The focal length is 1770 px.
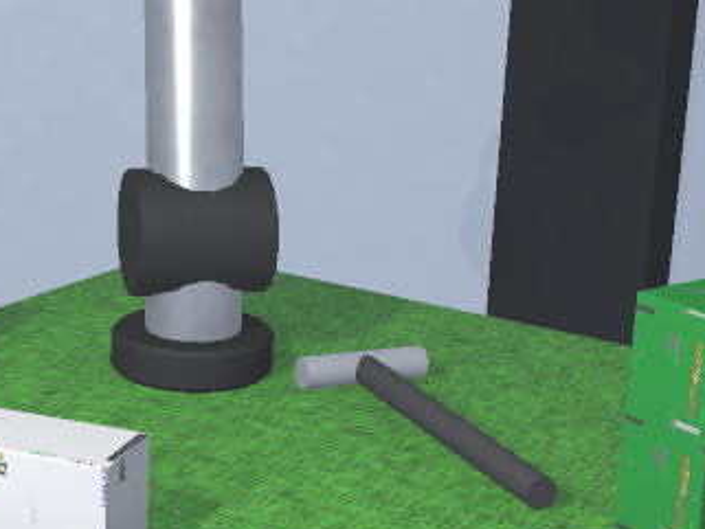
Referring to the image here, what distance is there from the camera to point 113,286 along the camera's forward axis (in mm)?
1700

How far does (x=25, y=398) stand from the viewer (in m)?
1.384

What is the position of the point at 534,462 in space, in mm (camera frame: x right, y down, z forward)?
(135, 147, 1316)

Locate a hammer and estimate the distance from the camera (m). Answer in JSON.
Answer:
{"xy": [427, 413], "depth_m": 1.345}

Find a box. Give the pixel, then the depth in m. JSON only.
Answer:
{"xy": [703, 440], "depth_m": 1.061}

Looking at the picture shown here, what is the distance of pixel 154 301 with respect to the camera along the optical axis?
1.440 m

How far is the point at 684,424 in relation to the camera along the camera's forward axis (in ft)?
3.517

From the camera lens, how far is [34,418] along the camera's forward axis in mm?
1135

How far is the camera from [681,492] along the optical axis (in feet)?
3.544

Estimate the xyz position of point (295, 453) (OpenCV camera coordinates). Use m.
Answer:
(-0.042, 0.140, 1.305)

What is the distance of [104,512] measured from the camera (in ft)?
3.505

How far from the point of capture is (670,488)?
1087 mm
